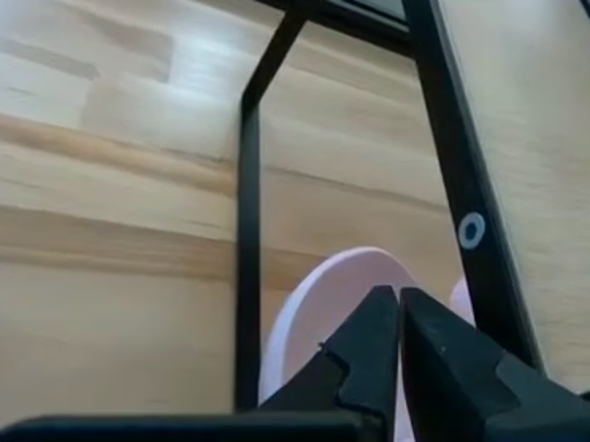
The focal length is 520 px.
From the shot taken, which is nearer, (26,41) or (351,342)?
(351,342)

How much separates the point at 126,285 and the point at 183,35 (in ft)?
0.51

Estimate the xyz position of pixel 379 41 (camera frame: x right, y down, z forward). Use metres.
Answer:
(0.071, -0.149, 0.421)

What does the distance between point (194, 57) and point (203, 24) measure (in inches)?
1.24

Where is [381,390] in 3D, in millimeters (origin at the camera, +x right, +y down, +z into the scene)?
(11, 21, 62)

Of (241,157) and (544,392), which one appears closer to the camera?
(544,392)

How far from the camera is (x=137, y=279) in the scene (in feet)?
0.73

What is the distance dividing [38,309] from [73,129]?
0.09m

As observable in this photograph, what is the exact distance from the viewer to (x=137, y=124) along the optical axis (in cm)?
25.9

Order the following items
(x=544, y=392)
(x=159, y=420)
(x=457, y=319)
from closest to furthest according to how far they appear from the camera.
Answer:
(x=159, y=420), (x=544, y=392), (x=457, y=319)

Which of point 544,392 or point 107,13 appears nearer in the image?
point 544,392

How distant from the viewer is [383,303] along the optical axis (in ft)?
0.31

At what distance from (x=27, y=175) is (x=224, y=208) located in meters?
0.09

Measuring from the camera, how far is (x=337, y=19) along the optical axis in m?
0.41

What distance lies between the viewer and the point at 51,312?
0.20m

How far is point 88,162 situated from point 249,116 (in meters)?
0.10

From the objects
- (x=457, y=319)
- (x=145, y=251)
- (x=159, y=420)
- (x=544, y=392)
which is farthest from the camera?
(x=145, y=251)

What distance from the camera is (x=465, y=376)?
0.07 metres

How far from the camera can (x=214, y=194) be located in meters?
0.26

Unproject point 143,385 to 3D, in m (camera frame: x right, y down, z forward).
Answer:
(-0.057, 0.063, 0.203)

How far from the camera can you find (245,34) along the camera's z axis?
332mm

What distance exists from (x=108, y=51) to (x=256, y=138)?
8.7cm

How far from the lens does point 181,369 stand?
213mm
